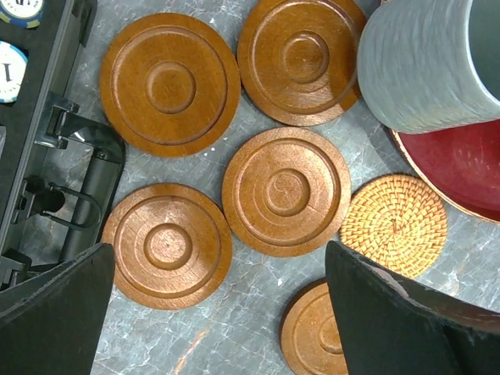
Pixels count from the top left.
How far is the brown wooden coaster seen at <170, 89> laterally from where the fingertips are?
38 millimetres left.
Is the brown wooden coaster seen at <170, 89> beyond where the jaws end up after a 100 millimetres advance along their pointing direction? Answer yes or no.
Yes.
With respect to the gripper, is the lighter copper coaster seen at <168, 234> located on the left or on the right?
Left.
how far do I still have to push forward to be even with the lighter copper coaster seen at <168, 234>
96 millimetres.
